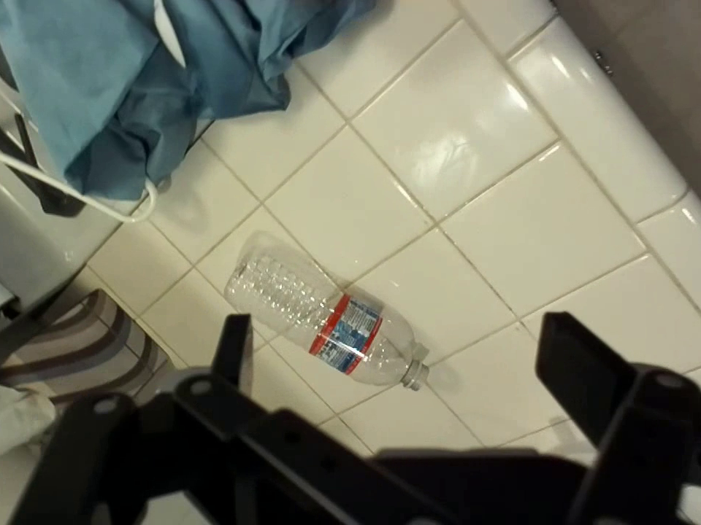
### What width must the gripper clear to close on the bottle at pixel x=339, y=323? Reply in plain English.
The real width of the bottle at pixel x=339, y=323 is roughly 6.2 centimeters.

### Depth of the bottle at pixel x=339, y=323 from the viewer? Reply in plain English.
Relative to the camera, the bottle at pixel x=339, y=323 sits at a depth of 45.6 centimeters.

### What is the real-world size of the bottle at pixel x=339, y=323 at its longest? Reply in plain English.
Tip to tip, the bottle at pixel x=339, y=323 measures about 20.7 centimeters.

